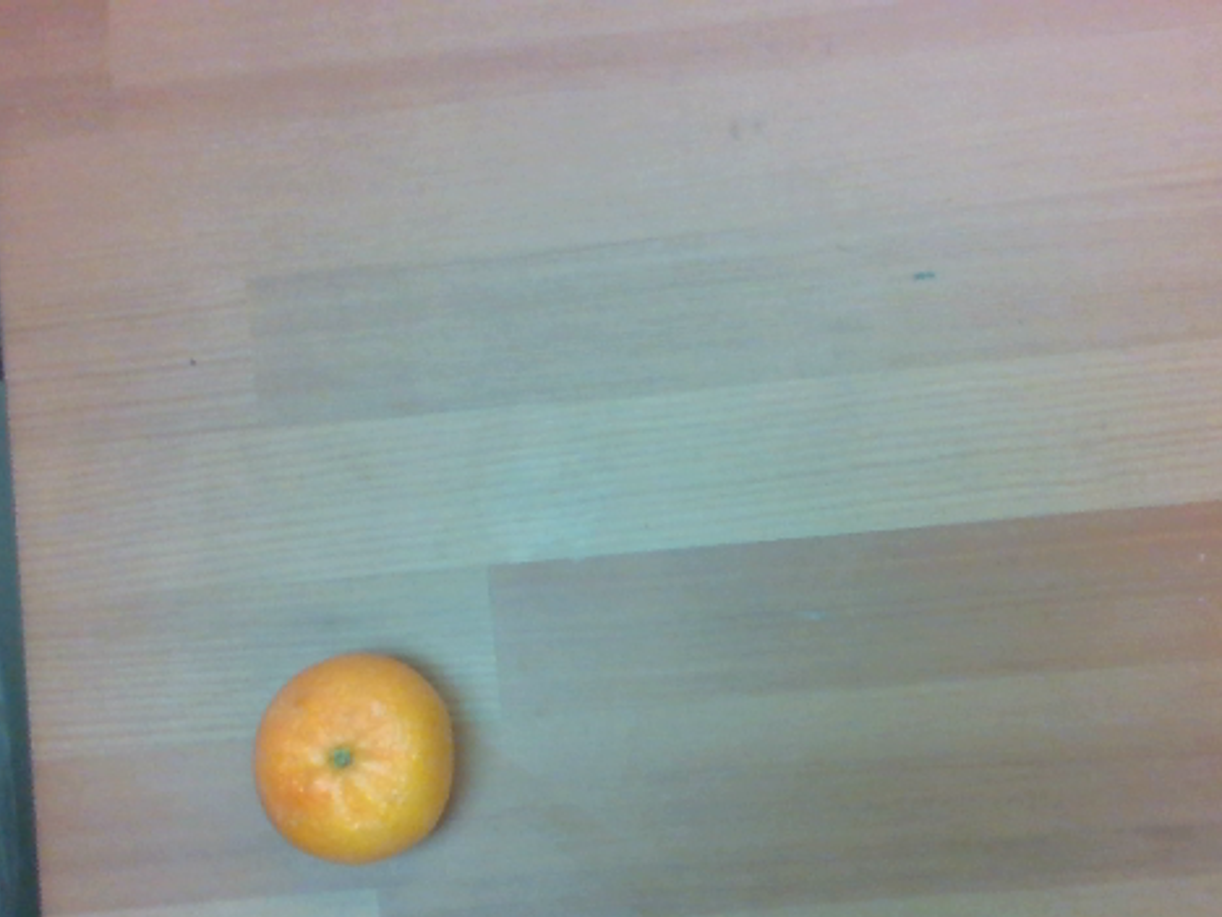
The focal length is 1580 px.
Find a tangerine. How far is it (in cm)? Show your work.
Location: (356, 732)
Endpoints: (353, 654), (353, 863)
Span in the image = 863 - 654 = 209 px
Real span: about 5.5 cm
Distance from the camera = focal length * real span / span in the image = 1580 * 5.5 / 209 = 41.6 cm
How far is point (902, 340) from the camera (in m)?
0.448
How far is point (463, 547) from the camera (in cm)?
44.6
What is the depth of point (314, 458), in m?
0.448
